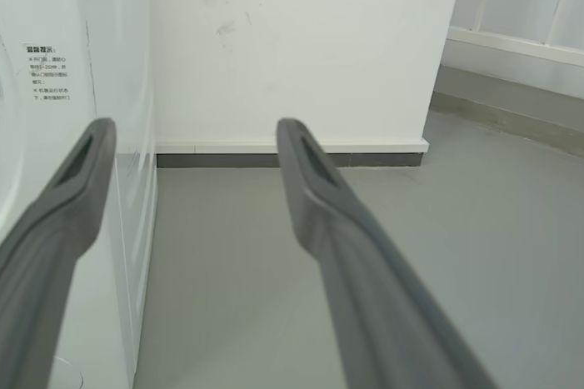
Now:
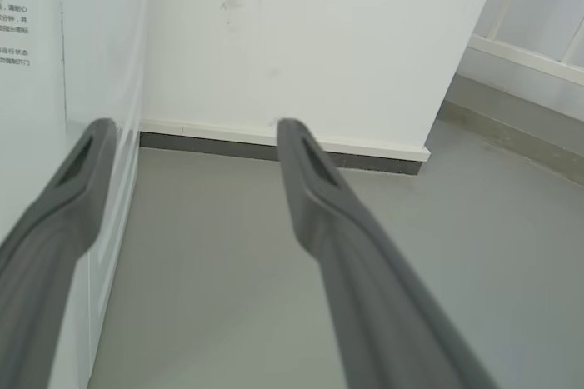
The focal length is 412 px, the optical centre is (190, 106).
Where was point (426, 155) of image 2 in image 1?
[425, 146]
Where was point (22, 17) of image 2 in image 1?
[62, 65]
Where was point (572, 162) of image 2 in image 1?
[569, 138]
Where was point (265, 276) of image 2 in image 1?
[284, 271]
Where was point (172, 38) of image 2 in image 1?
[176, 66]
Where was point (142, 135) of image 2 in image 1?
[159, 157]
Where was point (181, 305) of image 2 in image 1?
[209, 304]
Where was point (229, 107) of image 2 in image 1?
[234, 122]
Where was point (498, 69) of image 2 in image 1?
[489, 58]
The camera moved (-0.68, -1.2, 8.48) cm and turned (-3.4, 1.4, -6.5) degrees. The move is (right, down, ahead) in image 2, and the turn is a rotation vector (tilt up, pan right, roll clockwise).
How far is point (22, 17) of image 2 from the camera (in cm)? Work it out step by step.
Match in image 1: (62, 65)
Lens distortion: small
Corrected for the turn = (62, 65) rotated by (3.4, -1.4, 6.5) degrees = (57, 25)
Shift in x = 57 − 22 = 35 px
Pixels from centre = 57 − 190 = -133 px
Depth = (focal length × move right − pixels from centre × move ahead) / shift = (412 × (-0.68) − (-133) × 8.48) / 35 = (-280.16 − (-1127.84)) / 35 = 847.68 / 35 = 24.2 cm
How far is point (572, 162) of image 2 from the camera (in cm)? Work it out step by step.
Match in image 1: (569, 138)
Lens distortion: too large to triangulate
Estimated depth ≈ 111.6 cm
